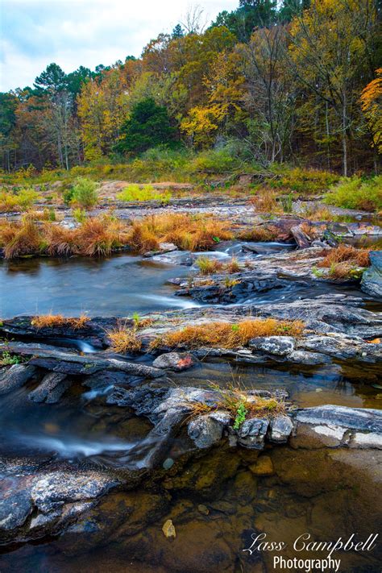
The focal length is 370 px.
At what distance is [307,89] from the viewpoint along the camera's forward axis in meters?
31.0

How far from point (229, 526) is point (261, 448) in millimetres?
727

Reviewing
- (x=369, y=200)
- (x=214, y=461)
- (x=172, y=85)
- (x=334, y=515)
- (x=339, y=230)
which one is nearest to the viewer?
(x=334, y=515)

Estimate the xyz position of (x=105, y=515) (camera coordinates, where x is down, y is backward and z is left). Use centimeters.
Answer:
(156, -250, 59)

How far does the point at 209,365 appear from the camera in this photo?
438cm

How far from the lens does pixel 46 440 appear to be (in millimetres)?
3350

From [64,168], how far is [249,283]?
5351 cm

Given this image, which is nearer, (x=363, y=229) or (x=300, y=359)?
(x=300, y=359)

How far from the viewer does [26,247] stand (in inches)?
451

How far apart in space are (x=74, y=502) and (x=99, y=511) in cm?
19

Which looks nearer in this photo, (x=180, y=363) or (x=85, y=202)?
(x=180, y=363)

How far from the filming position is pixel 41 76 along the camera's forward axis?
6569cm

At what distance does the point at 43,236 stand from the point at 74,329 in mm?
7020

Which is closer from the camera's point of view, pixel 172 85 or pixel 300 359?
pixel 300 359

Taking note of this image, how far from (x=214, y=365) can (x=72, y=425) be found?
1706 mm

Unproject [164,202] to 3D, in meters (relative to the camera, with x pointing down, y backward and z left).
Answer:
(-4.65, -20.28, 1.50)

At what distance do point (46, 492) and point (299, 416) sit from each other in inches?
83.9

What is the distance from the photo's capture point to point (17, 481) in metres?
2.73

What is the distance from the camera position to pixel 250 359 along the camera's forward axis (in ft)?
14.6

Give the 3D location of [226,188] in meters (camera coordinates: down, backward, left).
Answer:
(-6.63, -24.86, -2.38)

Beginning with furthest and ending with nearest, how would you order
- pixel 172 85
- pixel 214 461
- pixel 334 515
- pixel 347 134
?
1. pixel 172 85
2. pixel 347 134
3. pixel 214 461
4. pixel 334 515

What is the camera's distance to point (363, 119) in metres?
24.3

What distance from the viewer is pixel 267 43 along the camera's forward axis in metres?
27.2
